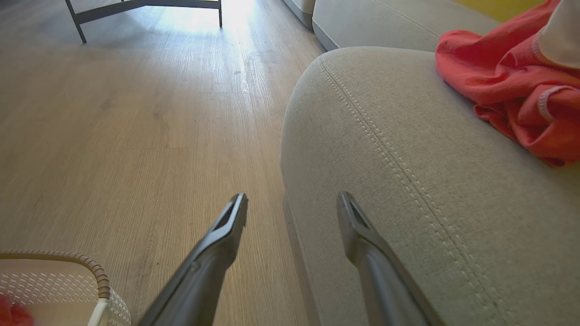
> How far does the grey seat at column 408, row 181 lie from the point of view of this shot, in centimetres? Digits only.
16.1
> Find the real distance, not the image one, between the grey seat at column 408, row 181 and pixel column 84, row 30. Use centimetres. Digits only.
160.6
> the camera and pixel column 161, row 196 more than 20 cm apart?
Yes.
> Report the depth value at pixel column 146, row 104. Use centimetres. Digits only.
73.0
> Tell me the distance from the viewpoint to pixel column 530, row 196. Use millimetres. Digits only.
146
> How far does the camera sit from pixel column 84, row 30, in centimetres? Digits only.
108.7
